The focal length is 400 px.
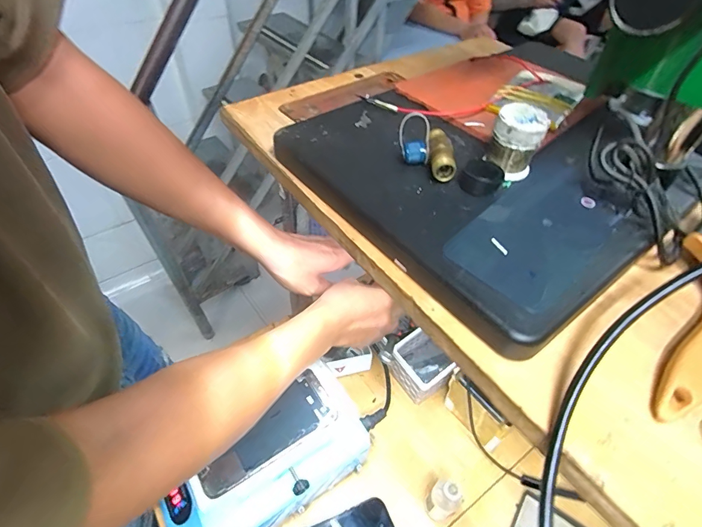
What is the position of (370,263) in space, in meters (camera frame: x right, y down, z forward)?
(0.013, 0.000, 0.278)

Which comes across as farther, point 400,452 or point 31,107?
point 400,452

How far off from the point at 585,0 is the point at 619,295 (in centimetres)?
256.4

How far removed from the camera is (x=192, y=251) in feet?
4.766

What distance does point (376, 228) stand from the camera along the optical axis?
27.3 cm

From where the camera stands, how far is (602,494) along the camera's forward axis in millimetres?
182

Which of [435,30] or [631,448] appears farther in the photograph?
[435,30]

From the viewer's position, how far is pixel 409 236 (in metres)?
0.259

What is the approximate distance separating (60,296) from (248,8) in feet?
4.818

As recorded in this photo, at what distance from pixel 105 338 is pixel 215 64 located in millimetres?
1412

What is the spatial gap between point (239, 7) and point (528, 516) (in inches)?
64.61

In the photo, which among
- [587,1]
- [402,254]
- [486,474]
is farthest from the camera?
[587,1]

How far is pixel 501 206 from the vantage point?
317 mm

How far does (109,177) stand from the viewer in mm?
386

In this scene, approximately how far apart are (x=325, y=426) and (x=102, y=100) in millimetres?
397

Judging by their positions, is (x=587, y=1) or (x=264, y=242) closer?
(x=264, y=242)

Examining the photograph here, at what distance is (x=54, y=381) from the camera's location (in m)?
0.289

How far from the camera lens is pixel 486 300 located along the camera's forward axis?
0.226 m

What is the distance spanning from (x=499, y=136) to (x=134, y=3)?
1.560m

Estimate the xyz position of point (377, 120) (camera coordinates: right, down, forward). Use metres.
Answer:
(0.023, -0.125, 0.355)

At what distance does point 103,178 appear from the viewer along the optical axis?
38.7cm

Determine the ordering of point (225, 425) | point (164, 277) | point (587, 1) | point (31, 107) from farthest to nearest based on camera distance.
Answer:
point (587, 1) > point (164, 277) > point (31, 107) > point (225, 425)

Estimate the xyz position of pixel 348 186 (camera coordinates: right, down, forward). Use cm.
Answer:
(-0.2, -5.6, 28.9)
